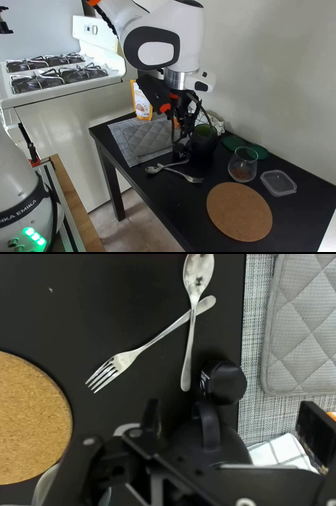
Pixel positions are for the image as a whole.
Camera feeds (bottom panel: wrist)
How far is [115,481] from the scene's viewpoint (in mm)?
116

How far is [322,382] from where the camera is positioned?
1.149 ft

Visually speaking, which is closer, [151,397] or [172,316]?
[172,316]

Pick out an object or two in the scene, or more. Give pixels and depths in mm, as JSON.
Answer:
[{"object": "fork", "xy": [123, 360], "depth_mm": 325}, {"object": "small black jar", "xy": [227, 381], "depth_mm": 302}]

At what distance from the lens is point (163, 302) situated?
30.6 centimetres

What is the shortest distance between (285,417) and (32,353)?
35.2 cm

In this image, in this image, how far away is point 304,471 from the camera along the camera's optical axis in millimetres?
92

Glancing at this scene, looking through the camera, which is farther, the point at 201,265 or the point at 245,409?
the point at 245,409

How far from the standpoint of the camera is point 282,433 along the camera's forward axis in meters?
0.386

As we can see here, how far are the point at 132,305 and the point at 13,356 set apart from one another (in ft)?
0.481

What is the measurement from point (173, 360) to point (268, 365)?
0.126 meters

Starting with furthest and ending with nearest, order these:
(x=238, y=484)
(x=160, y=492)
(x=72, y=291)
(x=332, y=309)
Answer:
1. (x=332, y=309)
2. (x=72, y=291)
3. (x=160, y=492)
4. (x=238, y=484)

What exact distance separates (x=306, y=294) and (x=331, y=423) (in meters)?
0.238

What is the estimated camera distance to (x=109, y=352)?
0.320 m

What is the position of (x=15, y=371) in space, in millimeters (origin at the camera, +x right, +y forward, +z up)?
(-176, 306, 10)

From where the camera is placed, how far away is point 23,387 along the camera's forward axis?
1.032 feet

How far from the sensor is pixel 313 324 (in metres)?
0.319

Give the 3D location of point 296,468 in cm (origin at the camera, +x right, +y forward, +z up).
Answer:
(4.8, 9.4, -3.3)
